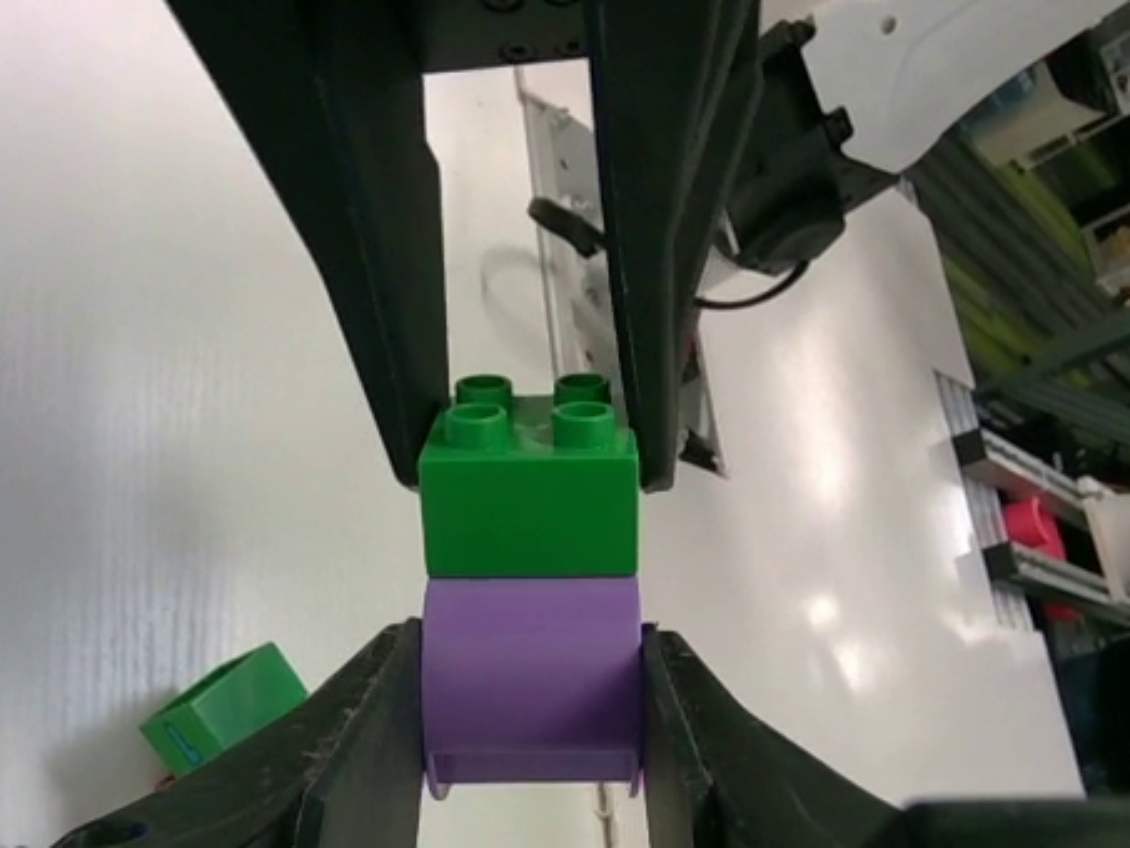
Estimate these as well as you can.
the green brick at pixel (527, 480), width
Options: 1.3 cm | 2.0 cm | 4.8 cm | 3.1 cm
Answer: 3.1 cm
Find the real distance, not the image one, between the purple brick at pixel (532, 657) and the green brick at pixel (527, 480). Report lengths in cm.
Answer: 2.5 cm
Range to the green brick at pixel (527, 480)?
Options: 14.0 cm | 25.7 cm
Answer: 14.0 cm
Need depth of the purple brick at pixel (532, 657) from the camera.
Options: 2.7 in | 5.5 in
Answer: 5.5 in
